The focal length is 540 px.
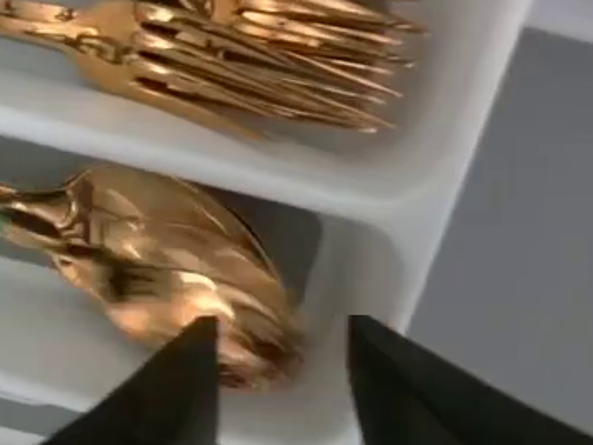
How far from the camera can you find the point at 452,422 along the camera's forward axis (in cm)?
6.6

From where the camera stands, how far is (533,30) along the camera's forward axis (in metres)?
0.142

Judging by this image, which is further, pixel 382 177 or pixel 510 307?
pixel 510 307

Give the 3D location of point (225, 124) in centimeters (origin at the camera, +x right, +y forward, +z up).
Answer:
(-1.5, 11.5, 2.1)

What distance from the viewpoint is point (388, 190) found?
109 mm

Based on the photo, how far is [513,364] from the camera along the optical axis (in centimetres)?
16.4

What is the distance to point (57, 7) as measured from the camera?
0.118 m

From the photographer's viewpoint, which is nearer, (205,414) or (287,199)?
(205,414)

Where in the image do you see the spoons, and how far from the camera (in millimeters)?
(144,259), 123 millimeters

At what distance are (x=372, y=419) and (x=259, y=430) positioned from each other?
4.4 centimetres

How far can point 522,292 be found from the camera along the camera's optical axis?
0.519 ft

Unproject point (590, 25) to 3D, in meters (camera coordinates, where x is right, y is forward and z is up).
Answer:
(0.071, 0.143, 0.048)

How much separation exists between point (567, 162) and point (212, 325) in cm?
10.7

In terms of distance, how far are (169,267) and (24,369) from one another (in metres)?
0.041

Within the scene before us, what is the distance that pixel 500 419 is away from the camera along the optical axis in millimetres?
68

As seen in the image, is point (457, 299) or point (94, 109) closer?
point (94, 109)

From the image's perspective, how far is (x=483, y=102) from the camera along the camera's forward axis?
101 millimetres

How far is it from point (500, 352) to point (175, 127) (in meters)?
0.114
